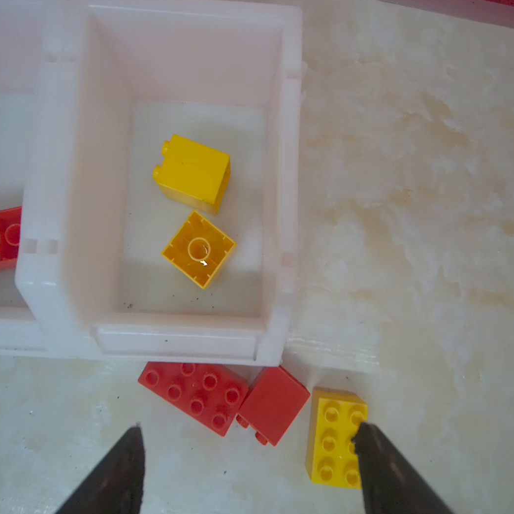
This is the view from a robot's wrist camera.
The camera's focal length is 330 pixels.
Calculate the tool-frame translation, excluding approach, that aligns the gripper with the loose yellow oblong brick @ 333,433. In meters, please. right 0.054 meters; down 0.097 meters
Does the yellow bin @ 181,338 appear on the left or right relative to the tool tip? left
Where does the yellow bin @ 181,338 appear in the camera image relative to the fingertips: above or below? above
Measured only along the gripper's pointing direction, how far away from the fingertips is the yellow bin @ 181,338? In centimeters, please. 8.8 centimeters
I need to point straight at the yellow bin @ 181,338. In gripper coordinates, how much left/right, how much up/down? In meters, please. left 0.038 meters; down 0.034 meters
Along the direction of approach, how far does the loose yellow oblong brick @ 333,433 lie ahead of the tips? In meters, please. 0.080 meters
